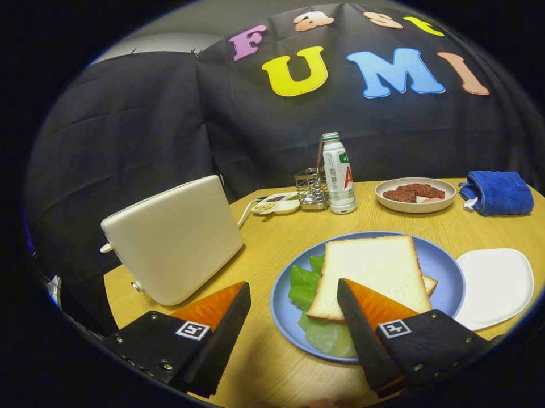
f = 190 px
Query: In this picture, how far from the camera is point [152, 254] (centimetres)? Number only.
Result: 19.7
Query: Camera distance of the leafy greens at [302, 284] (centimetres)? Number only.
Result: 18.8
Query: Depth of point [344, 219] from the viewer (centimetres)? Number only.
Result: 37.7
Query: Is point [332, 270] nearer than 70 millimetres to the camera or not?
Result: no
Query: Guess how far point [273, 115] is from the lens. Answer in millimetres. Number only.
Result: 790
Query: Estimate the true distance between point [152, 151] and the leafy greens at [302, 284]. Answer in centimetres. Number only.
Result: 95.7
